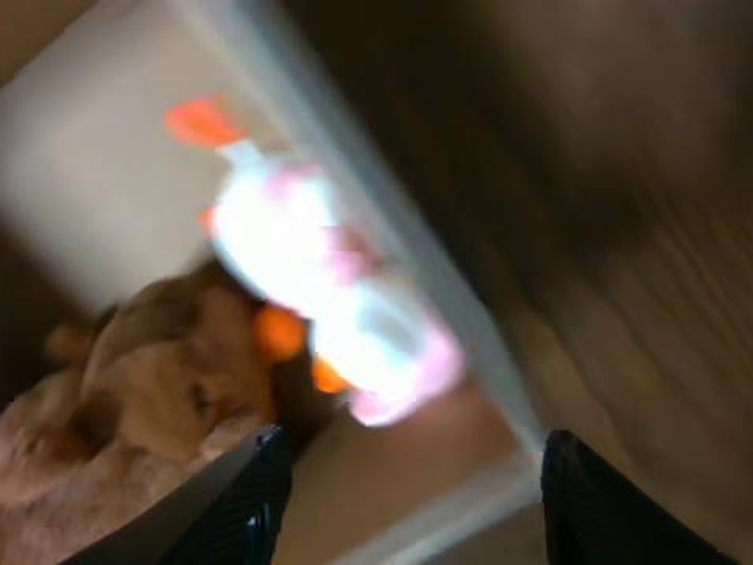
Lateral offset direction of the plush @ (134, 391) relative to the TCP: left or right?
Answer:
Left.
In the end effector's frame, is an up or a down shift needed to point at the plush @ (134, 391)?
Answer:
Down.
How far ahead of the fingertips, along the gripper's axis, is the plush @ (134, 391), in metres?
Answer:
About 0.055 m.
